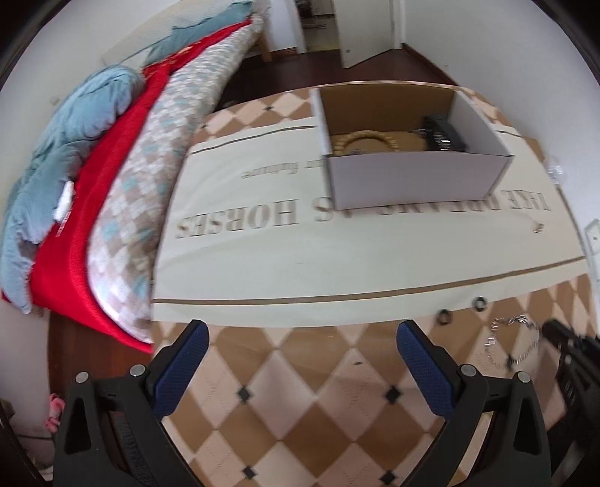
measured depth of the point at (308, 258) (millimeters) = 202
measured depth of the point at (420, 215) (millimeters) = 198
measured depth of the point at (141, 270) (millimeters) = 275
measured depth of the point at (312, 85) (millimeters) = 1119
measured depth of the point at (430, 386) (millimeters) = 69
